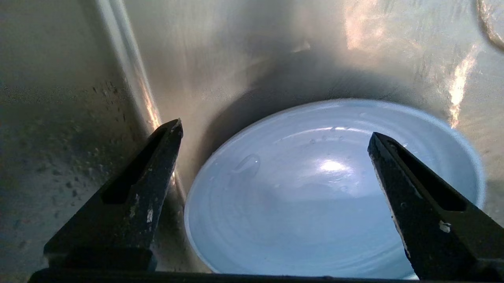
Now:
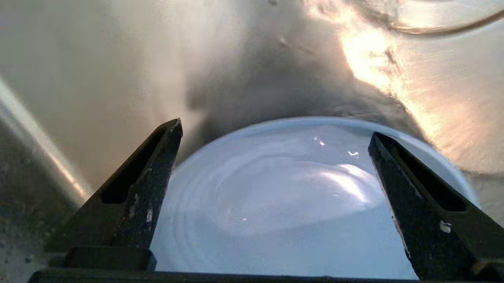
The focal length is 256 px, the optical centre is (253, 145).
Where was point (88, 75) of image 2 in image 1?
[212, 16]
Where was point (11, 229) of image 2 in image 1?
[103, 155]
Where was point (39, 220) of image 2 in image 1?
[120, 152]
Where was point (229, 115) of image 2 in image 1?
[329, 87]
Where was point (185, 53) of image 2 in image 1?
[316, 19]
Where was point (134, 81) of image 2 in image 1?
[255, 34]
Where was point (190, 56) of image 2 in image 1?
[320, 23]
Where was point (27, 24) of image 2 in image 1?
out of view
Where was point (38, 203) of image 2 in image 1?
[121, 135]
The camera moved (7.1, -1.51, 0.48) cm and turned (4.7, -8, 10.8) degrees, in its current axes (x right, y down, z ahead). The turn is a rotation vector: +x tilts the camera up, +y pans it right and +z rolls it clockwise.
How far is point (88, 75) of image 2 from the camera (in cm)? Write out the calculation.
Same point in image 1: (212, 16)
Lens distortion: small
Corrected for the turn = (212, 16) rotated by (-4.7, 8, -10.8) degrees = (228, 49)
Parallax in x = 228 - 88 = 140 px
Pixels from centre = 228 - 253 = -25 px
Depth = (focal length · move right - pixels from centre · move ahead) / parallax = (256 · 7.1 - (-25) · 0.48) / 140 = (1817.6 - (-12)) / 140 = 1829.6 / 140 = 13.1 cm
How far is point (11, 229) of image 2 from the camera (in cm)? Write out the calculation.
Same point in image 1: (103, 155)
Lens distortion: small
Corrected for the turn = (103, 155) rotated by (-4.7, 8, -10.8) degrees = (152, 198)
Parallax in x = 152 - 11 = 141 px
Pixels from centre = 152 - 253 = -101 px
Depth = (focal length · move right - pixels from centre · move ahead) / parallax = (256 · 7.1 - (-101) · 0.48) / 141 = (1817.6 - (-48.48)) / 141 = 1866.08 / 141 = 13.2 cm
